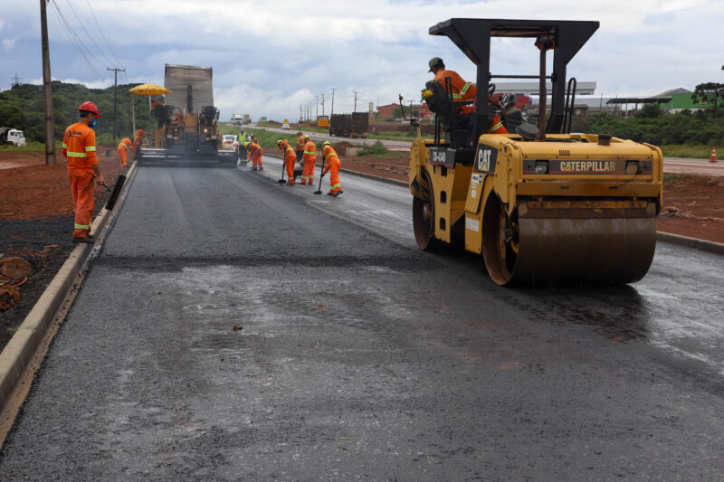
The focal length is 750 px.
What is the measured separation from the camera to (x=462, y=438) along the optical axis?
399 cm

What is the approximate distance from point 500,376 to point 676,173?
69.2 feet

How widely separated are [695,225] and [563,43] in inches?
243

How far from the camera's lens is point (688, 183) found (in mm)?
21062

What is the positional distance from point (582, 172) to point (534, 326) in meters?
1.80

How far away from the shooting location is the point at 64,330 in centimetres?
610

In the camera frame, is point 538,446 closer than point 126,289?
Yes

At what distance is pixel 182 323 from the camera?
6.35 m

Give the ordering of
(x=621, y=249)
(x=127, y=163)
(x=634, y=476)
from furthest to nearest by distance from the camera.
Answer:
(x=127, y=163) > (x=621, y=249) > (x=634, y=476)

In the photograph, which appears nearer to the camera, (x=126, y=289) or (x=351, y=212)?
(x=126, y=289)

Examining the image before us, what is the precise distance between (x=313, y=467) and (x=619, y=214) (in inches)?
192

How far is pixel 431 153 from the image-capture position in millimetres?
9781

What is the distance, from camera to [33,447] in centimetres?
386

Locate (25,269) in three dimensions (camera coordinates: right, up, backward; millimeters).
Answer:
(-3669, -316, -8141)

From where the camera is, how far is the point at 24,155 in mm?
44375

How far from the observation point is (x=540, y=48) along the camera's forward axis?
8.95 metres

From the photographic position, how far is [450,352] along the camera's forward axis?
5.57 meters

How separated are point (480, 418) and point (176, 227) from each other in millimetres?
9271

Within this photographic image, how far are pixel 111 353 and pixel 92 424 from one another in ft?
4.54

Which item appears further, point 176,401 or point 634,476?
point 176,401

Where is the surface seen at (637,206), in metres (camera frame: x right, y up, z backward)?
(2.74, 0.34, -7.43)

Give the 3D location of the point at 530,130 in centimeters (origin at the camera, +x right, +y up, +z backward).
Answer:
(174, 114, -770)

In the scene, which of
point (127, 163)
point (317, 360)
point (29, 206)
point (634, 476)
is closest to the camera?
point (634, 476)
